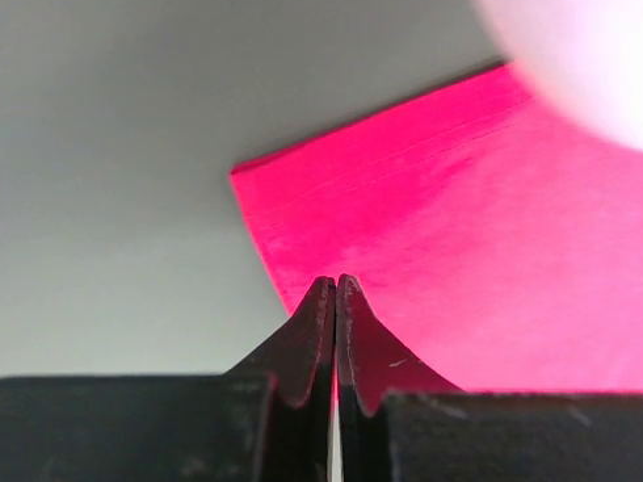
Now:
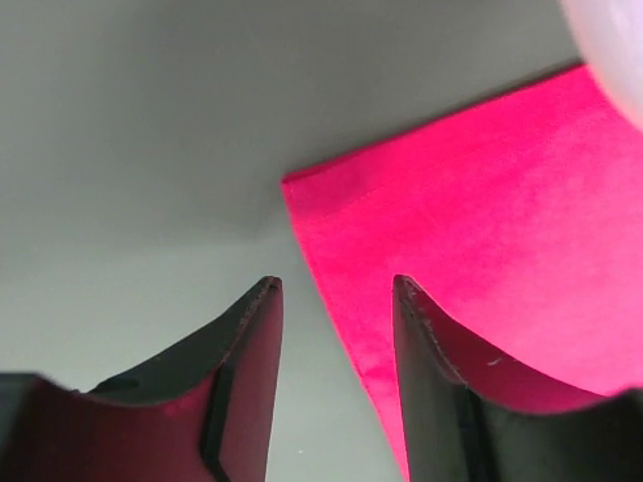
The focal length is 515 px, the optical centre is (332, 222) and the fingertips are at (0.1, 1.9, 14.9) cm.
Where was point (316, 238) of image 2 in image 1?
[268, 230]
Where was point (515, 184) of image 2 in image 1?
[471, 173]
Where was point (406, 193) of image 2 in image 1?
[358, 183]
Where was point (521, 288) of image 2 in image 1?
[481, 276]
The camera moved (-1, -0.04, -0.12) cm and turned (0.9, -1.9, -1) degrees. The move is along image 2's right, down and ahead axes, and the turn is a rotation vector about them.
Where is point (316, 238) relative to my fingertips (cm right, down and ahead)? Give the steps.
Same point in image 1: (268, 230)
Lens distortion: small
Corrected for the turn = (268, 230) rotated by (-0.9, 1.9, 1) degrees = (285, 237)
Shift in x = 285 - 316 = -31 px
Pixels from centre = 285 - 332 = -47 px
Depth = (focal length × move right - pixels from centre × move ahead) / shift = (515 × (-1) - (-47) × (-0.12)) / (-31) = (-515 - 5.64) / (-31) = -520.64 / (-31) = 16.8 cm
Right of the camera = (x - centre x) × depth / focal length = (316 - 332) × 16.8 / 515 = -0.5 cm
Down from the camera = (y - centre y) × depth / focal length = (238 - 222) × 16.8 / 515 = 0.5 cm
From the fingertips = (right, down, depth) - fingertips = (-0.5, 0.5, 16.8) - (0.1, 1.9, 14.9) = (-0.6, -1.4, 1.9) cm
Between the fingers? no
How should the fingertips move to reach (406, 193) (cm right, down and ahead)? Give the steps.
Same point in image 1: (358, 183)
Lens distortion: small
Corrected for the turn = (358, 183) rotated by (-0.9, 1.9, 1) degrees = (376, 192)
Shift in x = 376 - 406 = -30 px
Pixels from centre = 376 - 332 = 44 px
Depth = (focal length × move right - pixels from centre × move ahead) / shift = (515 × (-1) - 44 × (-0.12)) / (-30) = (-515 - (-5.28)) / (-30) = -509.72 / (-30) = 17.0 cm
Right of the camera = (x - centre x) × depth / focal length = (406 - 332) × 17.0 / 515 = 2.4 cm
Down from the camera = (y - centre y) × depth / focal length = (193 - 222) × 17.0 / 515 = -1.0 cm
From the fingertips = (right, down, depth) - fingertips = (2.4, -1.0, 17.0) - (0.1, 1.9, 14.9) = (2.3, -2.9, 2.1) cm
Between the fingers? no
